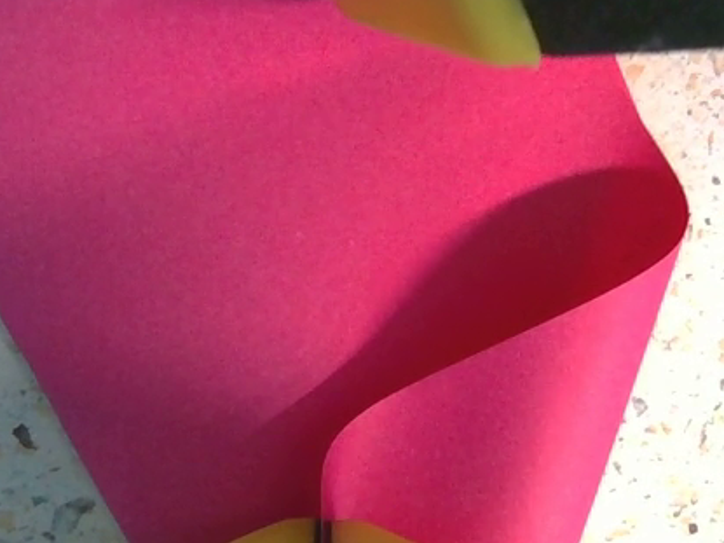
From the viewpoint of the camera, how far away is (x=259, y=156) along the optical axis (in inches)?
3.55

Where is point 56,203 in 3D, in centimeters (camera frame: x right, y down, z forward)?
(-3.8, -0.8, 8.1)

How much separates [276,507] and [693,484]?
0.243 feet

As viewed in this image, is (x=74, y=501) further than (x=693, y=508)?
No

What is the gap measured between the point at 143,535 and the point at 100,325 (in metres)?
0.029

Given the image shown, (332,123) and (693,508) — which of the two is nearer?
(332,123)

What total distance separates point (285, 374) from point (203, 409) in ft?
0.040

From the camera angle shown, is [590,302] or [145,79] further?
[590,302]

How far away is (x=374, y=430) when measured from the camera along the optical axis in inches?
3.83

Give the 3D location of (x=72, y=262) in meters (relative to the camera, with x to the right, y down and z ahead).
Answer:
(-0.036, -0.001, 0.082)

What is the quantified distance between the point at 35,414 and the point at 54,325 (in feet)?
0.039

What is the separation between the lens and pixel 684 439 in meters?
0.118

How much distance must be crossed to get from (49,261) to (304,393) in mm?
38

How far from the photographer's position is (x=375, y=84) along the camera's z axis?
95 mm

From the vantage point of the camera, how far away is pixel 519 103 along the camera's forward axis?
103mm

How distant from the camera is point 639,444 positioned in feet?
0.376

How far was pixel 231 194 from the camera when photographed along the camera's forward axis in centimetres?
8.9

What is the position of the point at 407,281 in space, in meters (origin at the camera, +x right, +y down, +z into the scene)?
(0.006, 0.002, 0.099)

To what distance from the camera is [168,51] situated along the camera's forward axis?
85 mm

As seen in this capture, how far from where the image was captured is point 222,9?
87 mm
